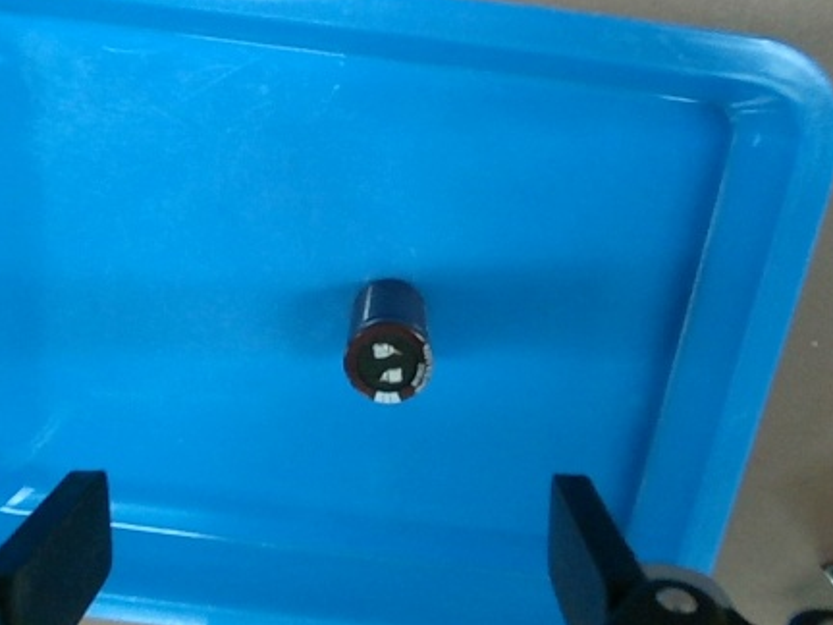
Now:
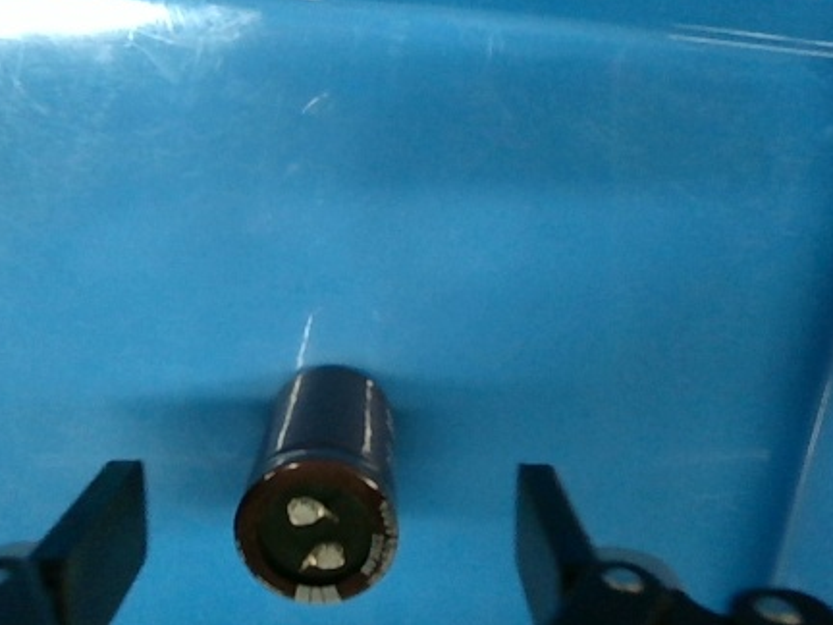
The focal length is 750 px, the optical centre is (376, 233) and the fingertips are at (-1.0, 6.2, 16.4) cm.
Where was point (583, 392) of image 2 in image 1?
[542, 287]
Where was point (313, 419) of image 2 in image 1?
[382, 304]
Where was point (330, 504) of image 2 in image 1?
[396, 346]
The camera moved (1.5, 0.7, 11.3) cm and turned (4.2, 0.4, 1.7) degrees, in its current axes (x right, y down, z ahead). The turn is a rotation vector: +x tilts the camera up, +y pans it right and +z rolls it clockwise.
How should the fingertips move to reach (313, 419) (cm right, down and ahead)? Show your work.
In image 1: (382, 304)
Lens distortion: small
Without the rotation = (382, 304) rotated by (-4.2, -0.4, -1.7) degrees = (380, 360)
Disparity in x = 380 - 313 = 67 px
Pixels from centre = 380 - 376 = 4 px
Depth = (focal length * move right - pixels from centre * move ahead) / disparity = (750 * 1.5 - 4 * 11.3) / 67 = (1125 - 45.2) / 67 = 1079.8 / 67 = 16.1 cm
Right of the camera = (x - centre x) * depth / focal length = (313 - 376) * 16.1 / 750 = -1.4 cm
Down from the camera = (y - centre y) * depth / focal length = (419 - 233) * 16.1 / 750 = 4.0 cm
From the fingertips = (right, down, depth) - fingertips = (-1.4, 4.0, 16.1) - (-1.0, 6.2, 16.4) = (-0.4, -2.2, -0.3) cm
Is that point where the fingertips would close? no
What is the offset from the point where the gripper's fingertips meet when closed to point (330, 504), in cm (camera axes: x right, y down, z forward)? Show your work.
In image 1: (396, 346)
Lens distortion: small
Without the rotation = (396, 346) rotated by (-4.2, -0.4, -1.7) degrees = (395, 402)
Disparity in y = 402 - 504 = -102 px
Pixels from centre = 402 - 233 = 169 px
Depth = (focal length * move down - pixels from centre * move ahead) / disparity = (750 * 0.7 - 169 * 11.3) / (-102) = (525 - 1909.7) / (-102) = -1384.7 / (-102) = 13.6 cm
Right of the camera = (x - centre x) * depth / focal length = (330 - 376) * 13.6 / 750 = -0.8 cm
Down from the camera = (y - centre y) * depth / focal length = (504 - 233) * 13.6 / 750 = 4.9 cm
From the fingertips = (right, down, depth) - fingertips = (-0.8, 4.9, 13.6) - (-1.0, 6.2, 16.4) = (0.2, -1.3, -2.8) cm
Is that point where the fingertips would close? maybe
